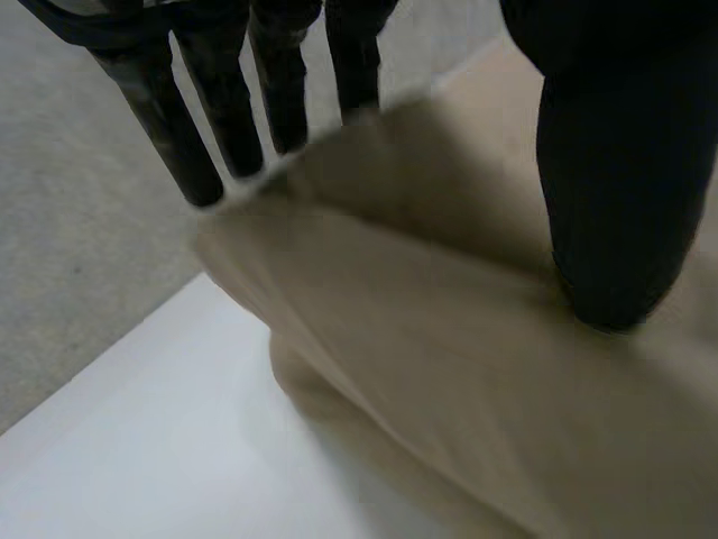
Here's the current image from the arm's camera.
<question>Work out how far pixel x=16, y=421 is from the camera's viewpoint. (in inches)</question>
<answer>21.3</answer>
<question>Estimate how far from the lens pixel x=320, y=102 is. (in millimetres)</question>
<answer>654</answer>
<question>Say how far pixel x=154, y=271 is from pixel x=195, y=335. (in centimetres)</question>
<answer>15.0</answer>
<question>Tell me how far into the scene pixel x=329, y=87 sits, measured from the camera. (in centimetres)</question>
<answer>65.5</answer>
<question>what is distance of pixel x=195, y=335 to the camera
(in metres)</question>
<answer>0.492</answer>
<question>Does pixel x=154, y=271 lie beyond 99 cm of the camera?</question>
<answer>No.</answer>
